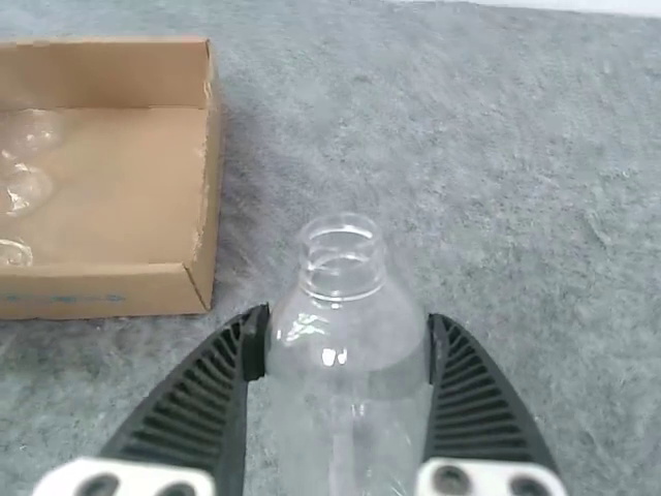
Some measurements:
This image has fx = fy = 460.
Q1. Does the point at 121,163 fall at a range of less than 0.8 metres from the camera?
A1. yes

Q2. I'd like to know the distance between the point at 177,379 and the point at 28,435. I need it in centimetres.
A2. 18.8 centimetres

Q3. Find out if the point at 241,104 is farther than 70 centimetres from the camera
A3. no

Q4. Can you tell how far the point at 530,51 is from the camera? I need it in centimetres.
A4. 43.4 centimetres

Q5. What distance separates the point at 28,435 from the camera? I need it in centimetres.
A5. 23.1 centimetres

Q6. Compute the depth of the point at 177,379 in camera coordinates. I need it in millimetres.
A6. 101 millimetres

